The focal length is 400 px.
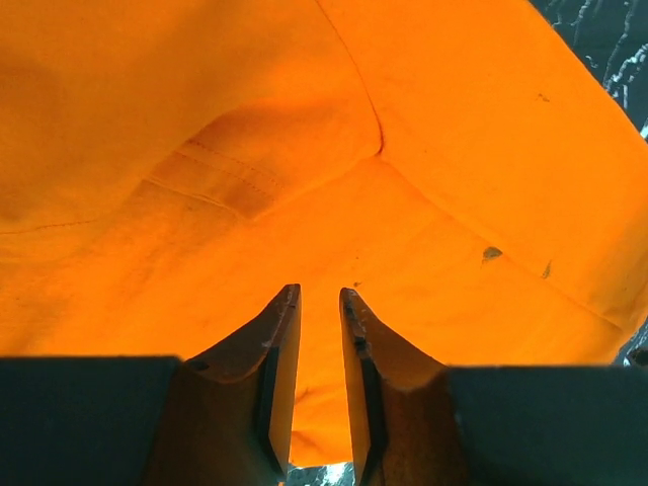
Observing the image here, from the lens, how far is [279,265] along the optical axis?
0.21 meters

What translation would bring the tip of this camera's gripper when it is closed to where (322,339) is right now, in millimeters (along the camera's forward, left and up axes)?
(93, 0, -38)

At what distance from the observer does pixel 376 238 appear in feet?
0.75

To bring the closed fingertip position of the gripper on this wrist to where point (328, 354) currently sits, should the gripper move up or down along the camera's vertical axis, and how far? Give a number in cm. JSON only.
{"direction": "down", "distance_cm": 4.9}

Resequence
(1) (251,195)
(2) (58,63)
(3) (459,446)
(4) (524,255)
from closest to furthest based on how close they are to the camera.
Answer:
1. (3) (459,446)
2. (2) (58,63)
3. (1) (251,195)
4. (4) (524,255)

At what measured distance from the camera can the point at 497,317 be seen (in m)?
0.31

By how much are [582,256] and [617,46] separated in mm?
160

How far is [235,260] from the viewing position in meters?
0.20

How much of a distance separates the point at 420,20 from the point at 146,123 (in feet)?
0.44

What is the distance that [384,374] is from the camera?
2.76 inches

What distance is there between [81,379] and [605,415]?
43mm

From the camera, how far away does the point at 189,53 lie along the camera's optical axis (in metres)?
0.15

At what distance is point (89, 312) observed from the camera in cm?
17.7

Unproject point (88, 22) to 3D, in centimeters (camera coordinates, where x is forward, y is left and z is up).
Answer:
(13.5, 8.2, 7.8)

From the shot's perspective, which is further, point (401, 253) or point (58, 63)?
point (401, 253)

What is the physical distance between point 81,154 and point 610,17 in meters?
0.30

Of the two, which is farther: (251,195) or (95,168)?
(251,195)

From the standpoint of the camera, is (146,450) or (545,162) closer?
(146,450)

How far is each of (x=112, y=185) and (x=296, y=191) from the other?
0.262ft

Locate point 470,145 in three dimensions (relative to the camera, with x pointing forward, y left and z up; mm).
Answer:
(228, -84, 59)

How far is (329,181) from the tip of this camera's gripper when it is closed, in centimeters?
7.3

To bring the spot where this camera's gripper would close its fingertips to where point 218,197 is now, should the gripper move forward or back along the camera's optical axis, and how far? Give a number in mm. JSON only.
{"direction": "forward", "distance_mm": 29}

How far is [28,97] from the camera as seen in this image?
134mm

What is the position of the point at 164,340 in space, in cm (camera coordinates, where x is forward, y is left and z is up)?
(19.8, 8.1, -4.7)

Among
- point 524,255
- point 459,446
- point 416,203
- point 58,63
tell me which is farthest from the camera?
point 524,255

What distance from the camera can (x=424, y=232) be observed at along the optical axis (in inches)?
9.55

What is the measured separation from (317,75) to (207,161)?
0.202 feet
